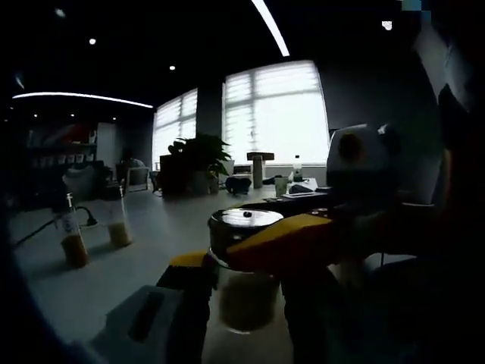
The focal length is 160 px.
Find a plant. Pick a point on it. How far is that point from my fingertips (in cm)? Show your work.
Where the fingertips would meet: at (244, 242), depth ≈ 12.4 cm
Plant: at (201, 152), depth ≈ 87.0 cm
Forward = object depth - fingertip depth = 87.0 - 12.4 = 74.6 cm
Right of the fingertips ≈ -26.4 cm
Down from the fingertips ≈ -21.5 cm
Total distance = √(forward² + right² + down²) = √(74.6² + (-26.4)² + (-21.5)²) = 82.0 cm
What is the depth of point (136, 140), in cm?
399.3
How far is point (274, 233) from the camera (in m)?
0.061
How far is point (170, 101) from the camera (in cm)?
326.1
